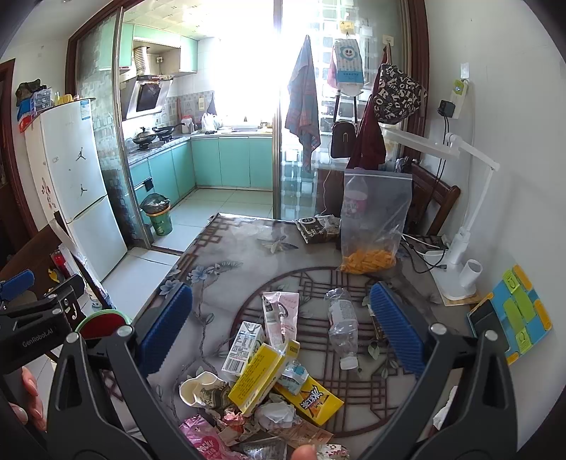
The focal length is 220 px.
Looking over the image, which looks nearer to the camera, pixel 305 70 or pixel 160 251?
pixel 305 70

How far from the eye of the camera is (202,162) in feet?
8.977

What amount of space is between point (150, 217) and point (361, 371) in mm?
2114

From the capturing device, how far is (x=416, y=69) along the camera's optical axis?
0.724 metres

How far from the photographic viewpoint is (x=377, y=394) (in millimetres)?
268

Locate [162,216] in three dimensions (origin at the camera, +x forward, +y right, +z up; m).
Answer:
(1.882, -1.153, 0.056)

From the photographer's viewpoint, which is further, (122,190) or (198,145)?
(198,145)

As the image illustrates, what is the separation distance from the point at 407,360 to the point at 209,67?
3.538 metres

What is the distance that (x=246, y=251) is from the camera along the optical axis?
2.056 feet

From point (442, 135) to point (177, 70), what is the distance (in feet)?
9.965

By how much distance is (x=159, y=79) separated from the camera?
6.341 feet

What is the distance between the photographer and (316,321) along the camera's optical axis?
1.399ft

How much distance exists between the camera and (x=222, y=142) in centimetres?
255.1

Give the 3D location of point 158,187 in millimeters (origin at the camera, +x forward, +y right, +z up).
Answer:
(2130, -1372, 380)

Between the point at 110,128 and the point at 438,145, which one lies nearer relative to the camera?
the point at 438,145

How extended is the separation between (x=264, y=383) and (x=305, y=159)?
0.976 m

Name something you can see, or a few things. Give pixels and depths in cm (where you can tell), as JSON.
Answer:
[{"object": "white desk lamp", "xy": [460, 269], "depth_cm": 48.7}, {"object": "crushed clear bottle", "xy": [341, 327]}, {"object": "dark packet", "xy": [318, 228], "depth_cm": 67.3}, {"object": "pink pouch", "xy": [281, 315], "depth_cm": 38.1}, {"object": "table", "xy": [226, 254], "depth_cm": 61.2}, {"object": "crumpled paper cup", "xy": [200, 389], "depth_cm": 24.2}]

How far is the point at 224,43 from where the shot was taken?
2276 mm
